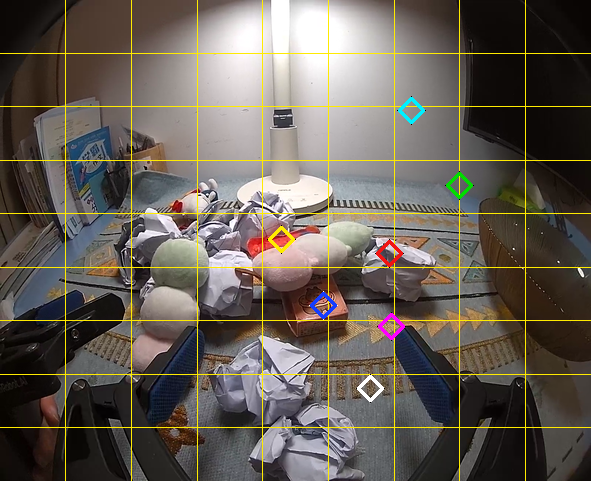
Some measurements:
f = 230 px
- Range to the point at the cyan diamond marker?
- 33.1 cm
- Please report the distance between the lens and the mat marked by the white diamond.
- 13.4 cm
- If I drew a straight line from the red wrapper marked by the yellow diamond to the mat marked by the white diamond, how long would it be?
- 16.2 cm
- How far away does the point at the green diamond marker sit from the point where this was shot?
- 40.8 cm
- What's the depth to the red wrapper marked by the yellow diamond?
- 23.2 cm
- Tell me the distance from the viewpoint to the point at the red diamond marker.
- 17.1 cm
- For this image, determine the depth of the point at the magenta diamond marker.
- 17.3 cm
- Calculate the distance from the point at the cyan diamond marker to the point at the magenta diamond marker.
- 41.1 cm
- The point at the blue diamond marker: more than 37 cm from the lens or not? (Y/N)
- N
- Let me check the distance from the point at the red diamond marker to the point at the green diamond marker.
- 41.9 cm
